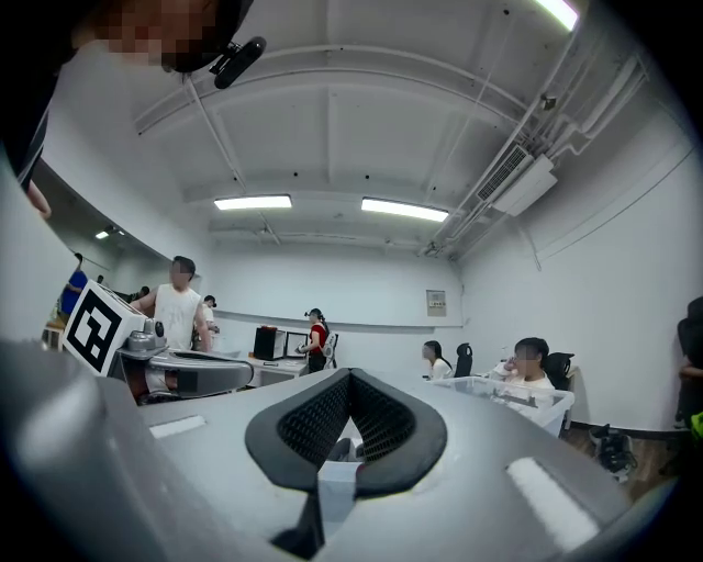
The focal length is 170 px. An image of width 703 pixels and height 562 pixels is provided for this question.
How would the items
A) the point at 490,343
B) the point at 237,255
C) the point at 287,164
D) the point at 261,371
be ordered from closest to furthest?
1. the point at 287,164
2. the point at 490,343
3. the point at 261,371
4. the point at 237,255

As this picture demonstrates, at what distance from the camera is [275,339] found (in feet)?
7.67

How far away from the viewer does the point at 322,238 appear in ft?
10.71

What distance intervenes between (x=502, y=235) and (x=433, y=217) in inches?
56.43

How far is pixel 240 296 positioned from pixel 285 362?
5.634 feet

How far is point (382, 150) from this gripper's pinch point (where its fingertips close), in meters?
2.50

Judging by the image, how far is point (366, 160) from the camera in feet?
6.37

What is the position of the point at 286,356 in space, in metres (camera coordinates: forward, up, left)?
(2.663, -1.230, 1.152)

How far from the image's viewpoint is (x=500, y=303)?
2.21m

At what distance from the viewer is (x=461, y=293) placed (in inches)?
128.18

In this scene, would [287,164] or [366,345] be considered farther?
[366,345]

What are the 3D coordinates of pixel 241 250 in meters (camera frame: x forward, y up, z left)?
(3.263, 0.783, 2.476)

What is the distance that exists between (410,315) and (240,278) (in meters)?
3.56

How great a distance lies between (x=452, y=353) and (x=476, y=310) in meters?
1.01

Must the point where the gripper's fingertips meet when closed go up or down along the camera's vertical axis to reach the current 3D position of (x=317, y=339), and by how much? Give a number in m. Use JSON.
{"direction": "down", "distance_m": 0.746}

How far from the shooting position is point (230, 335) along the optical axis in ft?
9.27

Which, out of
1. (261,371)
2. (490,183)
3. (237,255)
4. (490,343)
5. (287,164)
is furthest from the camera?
(237,255)

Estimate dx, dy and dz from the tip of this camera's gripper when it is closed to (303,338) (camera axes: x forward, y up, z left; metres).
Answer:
(2.801, -0.918, 0.882)

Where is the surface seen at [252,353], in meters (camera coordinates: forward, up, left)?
(2.287, -1.078, 1.581)

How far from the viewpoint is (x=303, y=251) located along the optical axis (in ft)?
10.93

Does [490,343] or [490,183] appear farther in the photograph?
[490,343]

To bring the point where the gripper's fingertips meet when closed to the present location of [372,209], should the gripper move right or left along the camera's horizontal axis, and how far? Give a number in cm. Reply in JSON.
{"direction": "right", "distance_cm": 27.6}

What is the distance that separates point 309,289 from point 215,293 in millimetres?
2106

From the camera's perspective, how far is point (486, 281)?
258.3cm

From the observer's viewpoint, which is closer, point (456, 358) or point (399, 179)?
point (399, 179)

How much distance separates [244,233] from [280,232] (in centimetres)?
87.7

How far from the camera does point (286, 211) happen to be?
2777 millimetres
